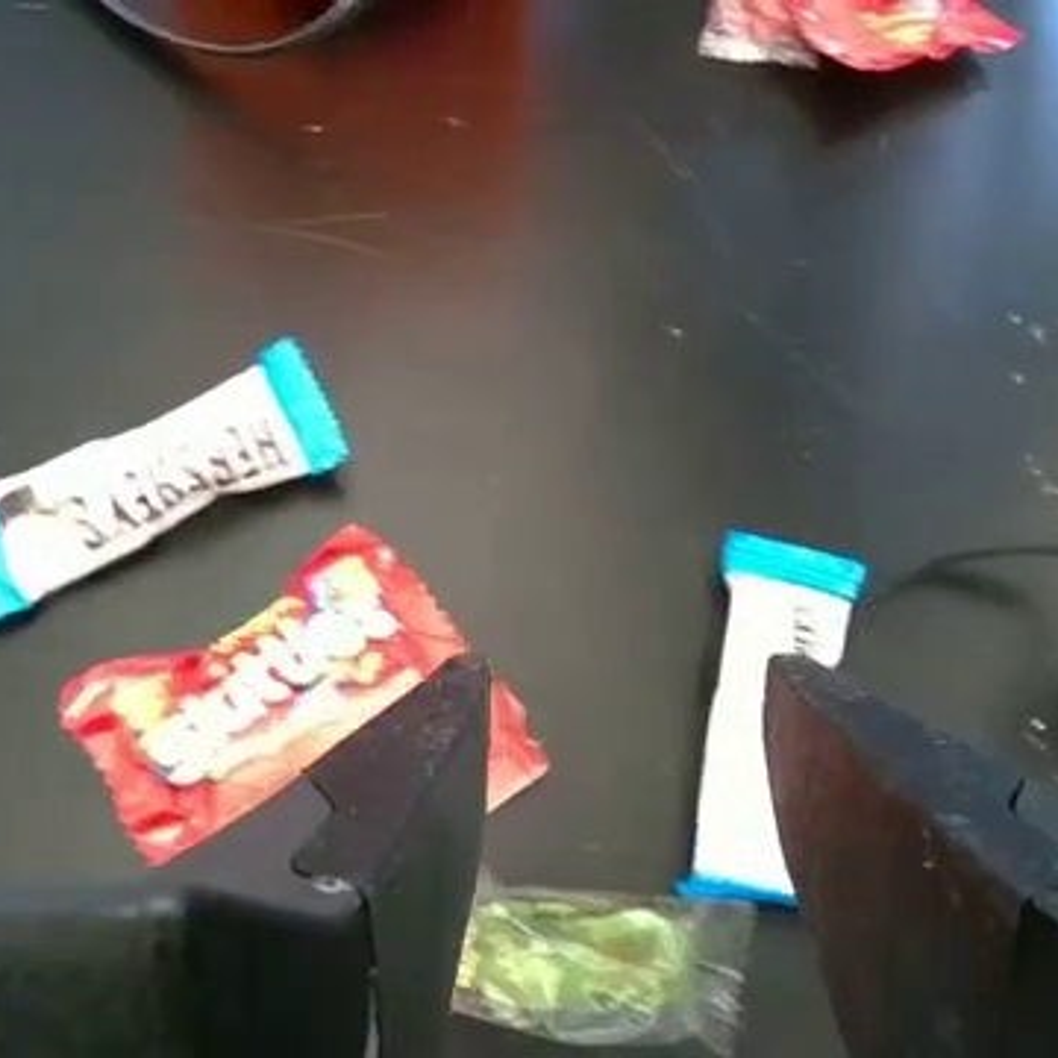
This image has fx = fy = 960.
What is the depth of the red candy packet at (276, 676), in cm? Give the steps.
Real span ~ 7.9 cm
Opposite edges: (103, 780), (426, 588)
Apparent span = sqrt((426 - 103)**2 + (780 - 588)**2) = 376 px
Depth = focal length * real span / apparent span = 960 * 7.9 / 376 = 20.2 cm
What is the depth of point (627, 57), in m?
0.324
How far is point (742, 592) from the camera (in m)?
0.223
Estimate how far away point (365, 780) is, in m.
0.074
